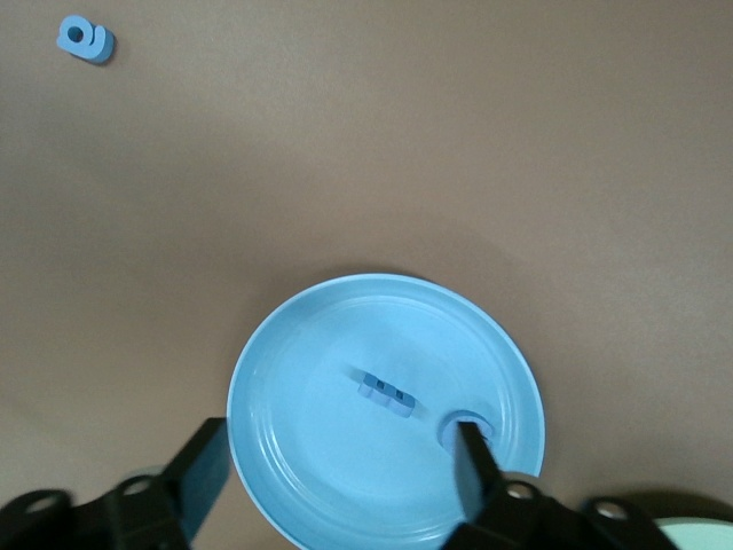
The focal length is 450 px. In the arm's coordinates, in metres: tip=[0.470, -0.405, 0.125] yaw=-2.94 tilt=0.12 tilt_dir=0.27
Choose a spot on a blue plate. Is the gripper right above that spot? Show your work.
Blue plate: at (267, 481)
Going straight down, the gripper lands at: (378, 356)
Error right in the picture ~ -0.075 m
Error up in the picture ~ -0.085 m
Picture right, in the arm's axes = (cos(yaw), sin(yaw)) = (cos(-2.94), sin(-2.94)) = (-0.980, -0.200)
Picture up, in the arm's axes = (-sin(yaw), cos(yaw)) = (0.200, -0.980)
Move = error right * picture right + error up * picture up = -0.075 * (-0.980, -0.200) + (-0.085) * (0.200, -0.980) = (0.056, 0.098) m
New position = tip + move = (0.470, -0.405) + (0.056, 0.098) = (0.526, -0.307) m
Length of the move = sqrt(0.056**2 + 0.098**2) = 0.113 m
Lined up (within 0.02 m)? 0.113 >= 0.02, so no
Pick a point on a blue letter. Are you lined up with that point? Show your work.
Blue letter: at (385, 391)
Going straight down, the gripper lands at: (378, 356)
Error right in the picture ~ 0.005 m
Error up in the picture ~ -0.020 m
Picture right, in the arm's axes = (cos(yaw), sin(yaw)) = (cos(-2.94), sin(-2.94)) = (-0.980, -0.200)
Picture up, in the arm's axes = (-sin(yaw), cos(yaw)) = (0.200, -0.980)
Move = error right * picture right + error up * picture up = 0.005 * (-0.980, -0.200) + (-0.020) * (0.200, -0.980) = (-0.009, 0.019) m
New position = tip + move = (0.470, -0.405) + (-0.009, 0.019) = (0.461, -0.386) m
Length of the move = sqrt((-0.009)**2 + 0.019**2) = 0.021 m
Lined up (within 0.02 m)? 0.021 >= 0.02, so no
